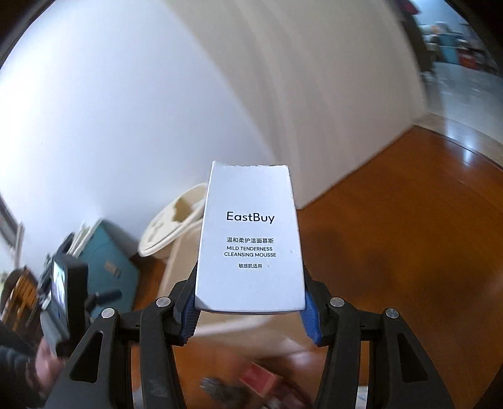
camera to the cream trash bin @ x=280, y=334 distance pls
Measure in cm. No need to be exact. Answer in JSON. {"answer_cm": 21}
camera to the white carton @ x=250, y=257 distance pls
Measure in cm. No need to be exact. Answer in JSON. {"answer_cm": 10}
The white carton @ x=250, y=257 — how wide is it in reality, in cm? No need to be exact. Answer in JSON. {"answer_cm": 5}
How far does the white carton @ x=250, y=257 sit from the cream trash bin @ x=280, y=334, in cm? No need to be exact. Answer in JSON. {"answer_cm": 18}
